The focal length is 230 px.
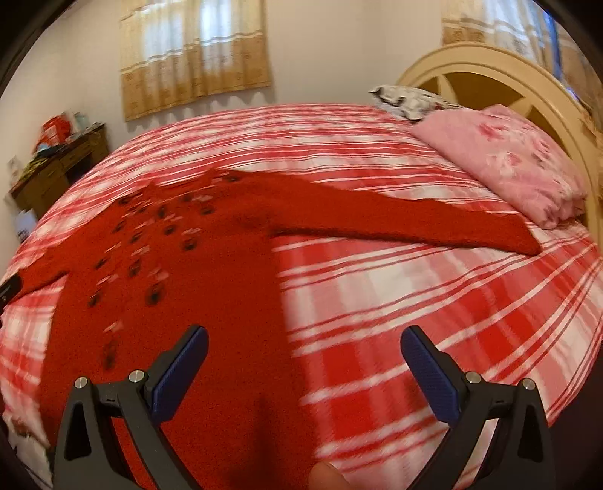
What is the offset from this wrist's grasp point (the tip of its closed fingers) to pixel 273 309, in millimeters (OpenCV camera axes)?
(-28, 6, 66)

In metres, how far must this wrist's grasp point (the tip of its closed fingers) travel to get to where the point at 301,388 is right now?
0.055

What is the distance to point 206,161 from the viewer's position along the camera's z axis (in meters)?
0.475

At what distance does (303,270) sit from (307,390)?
0.117 meters

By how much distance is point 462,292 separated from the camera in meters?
0.185

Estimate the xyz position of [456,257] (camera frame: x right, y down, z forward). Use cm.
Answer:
(17.5, -0.3, 22.5)

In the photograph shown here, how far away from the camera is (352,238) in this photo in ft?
0.857

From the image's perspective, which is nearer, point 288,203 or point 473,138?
point 288,203

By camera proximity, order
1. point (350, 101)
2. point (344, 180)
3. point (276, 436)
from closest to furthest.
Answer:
1. point (276, 436)
2. point (344, 180)
3. point (350, 101)

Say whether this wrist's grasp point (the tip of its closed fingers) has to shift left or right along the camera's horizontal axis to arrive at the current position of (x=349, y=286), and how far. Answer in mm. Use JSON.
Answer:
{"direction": "right", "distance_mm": 39}

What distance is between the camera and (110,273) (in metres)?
0.226

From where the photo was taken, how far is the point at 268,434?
121mm

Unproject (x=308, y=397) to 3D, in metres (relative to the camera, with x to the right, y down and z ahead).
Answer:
(0.002, 0.093, 0.138)

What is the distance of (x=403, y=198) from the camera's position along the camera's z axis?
335 mm

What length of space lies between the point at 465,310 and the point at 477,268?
2.72 inches

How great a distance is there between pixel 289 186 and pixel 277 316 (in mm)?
238

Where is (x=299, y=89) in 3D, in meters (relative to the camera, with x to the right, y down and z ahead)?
(-0.045, -1.587, 1.729)

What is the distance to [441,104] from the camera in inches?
28.12

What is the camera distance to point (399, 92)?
33.98 inches

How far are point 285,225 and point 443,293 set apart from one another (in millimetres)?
194

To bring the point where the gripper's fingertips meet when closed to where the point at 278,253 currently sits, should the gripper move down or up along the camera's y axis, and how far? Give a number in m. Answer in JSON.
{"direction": "up", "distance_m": 0.044}

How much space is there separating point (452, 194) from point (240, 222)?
0.376 meters

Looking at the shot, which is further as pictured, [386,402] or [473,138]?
[473,138]

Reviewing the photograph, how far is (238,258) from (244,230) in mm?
49

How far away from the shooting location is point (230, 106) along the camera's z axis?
68.91 inches

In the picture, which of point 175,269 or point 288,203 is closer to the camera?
point 175,269

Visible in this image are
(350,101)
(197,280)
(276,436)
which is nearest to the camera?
(276,436)
